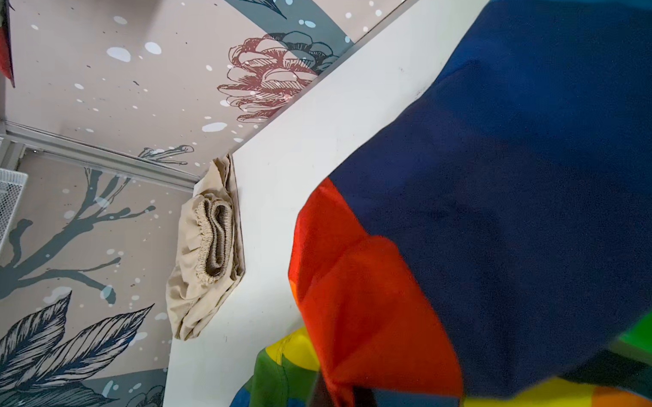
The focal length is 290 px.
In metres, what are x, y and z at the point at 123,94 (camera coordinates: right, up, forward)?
(-0.387, 0.196, 0.576)

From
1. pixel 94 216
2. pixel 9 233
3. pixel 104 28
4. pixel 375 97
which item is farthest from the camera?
pixel 94 216

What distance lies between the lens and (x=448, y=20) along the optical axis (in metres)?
0.300

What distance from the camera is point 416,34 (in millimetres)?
330

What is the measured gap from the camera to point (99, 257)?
0.712 m

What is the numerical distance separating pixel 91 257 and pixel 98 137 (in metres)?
0.263

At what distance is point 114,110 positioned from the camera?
0.616 m

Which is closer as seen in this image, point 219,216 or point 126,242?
point 219,216

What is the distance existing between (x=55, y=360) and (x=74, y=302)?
0.346 ft

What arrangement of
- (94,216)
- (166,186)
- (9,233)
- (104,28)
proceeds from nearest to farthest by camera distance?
(104,28), (9,233), (94,216), (166,186)

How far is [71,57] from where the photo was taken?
498 millimetres

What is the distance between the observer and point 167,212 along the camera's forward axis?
831 mm

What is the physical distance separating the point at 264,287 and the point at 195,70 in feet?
1.214

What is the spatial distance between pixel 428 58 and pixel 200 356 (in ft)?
2.022

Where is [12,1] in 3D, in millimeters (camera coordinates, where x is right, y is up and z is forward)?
(-427, 259, 416)

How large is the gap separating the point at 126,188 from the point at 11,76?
1.655 ft

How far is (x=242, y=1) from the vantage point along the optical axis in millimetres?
404

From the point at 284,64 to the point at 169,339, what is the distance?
0.693 metres

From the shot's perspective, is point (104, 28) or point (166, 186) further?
point (166, 186)

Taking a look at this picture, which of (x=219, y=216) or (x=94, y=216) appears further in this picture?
(x=94, y=216)

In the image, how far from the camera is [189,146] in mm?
730

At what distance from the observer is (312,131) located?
448 millimetres

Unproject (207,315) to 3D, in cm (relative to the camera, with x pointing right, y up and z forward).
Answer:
(-22.6, -20.0, 57.3)
